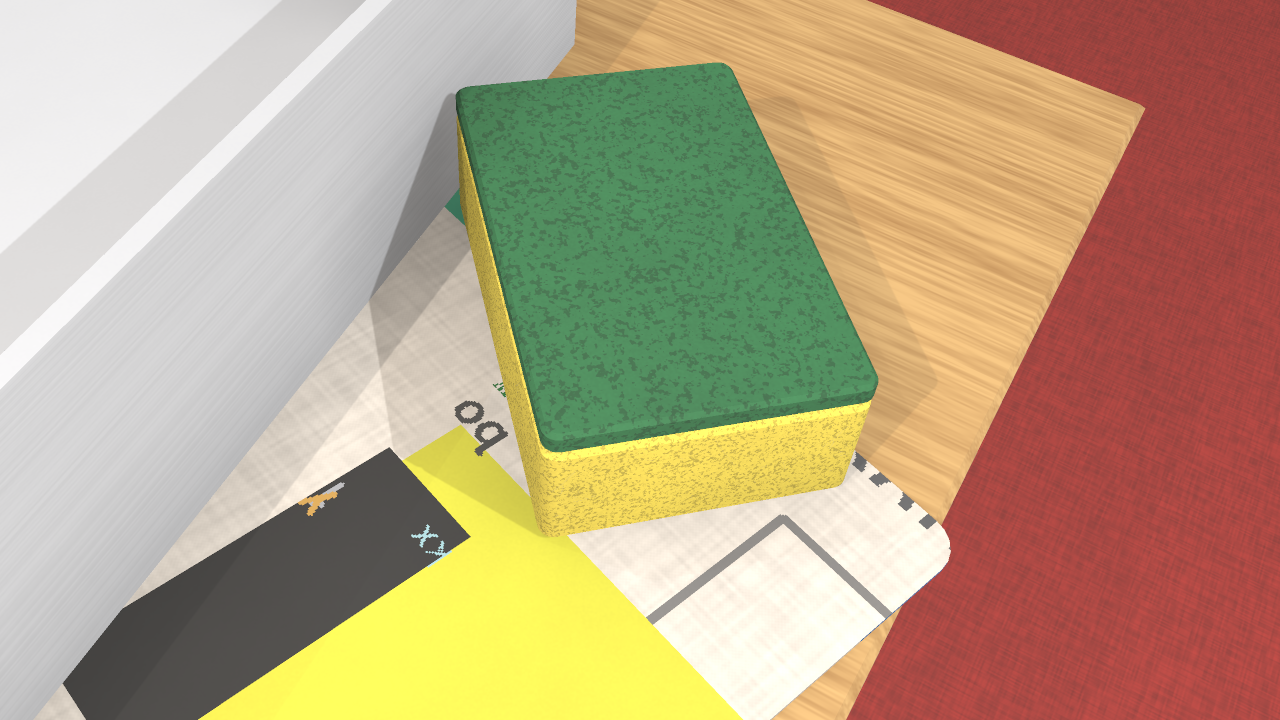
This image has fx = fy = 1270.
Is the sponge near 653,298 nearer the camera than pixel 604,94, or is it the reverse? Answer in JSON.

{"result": "sponge near 653,298"}

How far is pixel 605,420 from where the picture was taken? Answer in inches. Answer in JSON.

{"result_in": 9.9}

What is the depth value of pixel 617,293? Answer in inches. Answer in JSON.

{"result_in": 10.7}

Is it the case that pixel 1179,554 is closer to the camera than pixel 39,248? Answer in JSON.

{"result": false}

